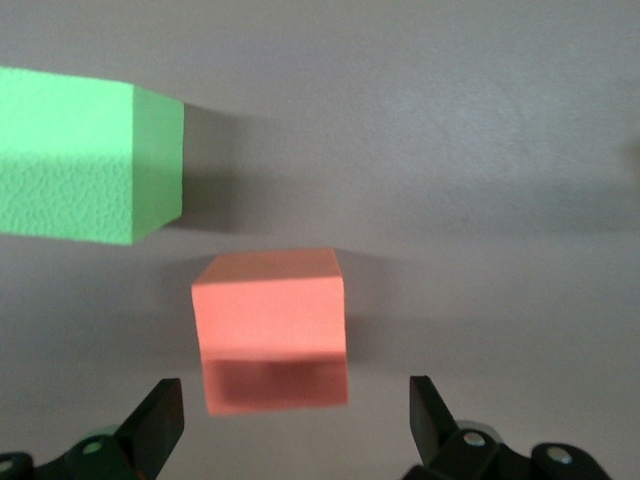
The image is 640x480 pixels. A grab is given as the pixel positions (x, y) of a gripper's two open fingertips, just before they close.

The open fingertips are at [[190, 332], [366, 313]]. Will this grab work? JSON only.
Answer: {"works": true}

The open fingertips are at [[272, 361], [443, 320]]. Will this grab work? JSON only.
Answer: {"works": false, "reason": "finger_hits_object"}

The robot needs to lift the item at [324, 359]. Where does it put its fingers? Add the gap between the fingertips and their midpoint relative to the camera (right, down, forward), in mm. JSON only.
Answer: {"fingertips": [[193, 326], [362, 314]], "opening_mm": 82, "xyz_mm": [-21, 38, 187]}

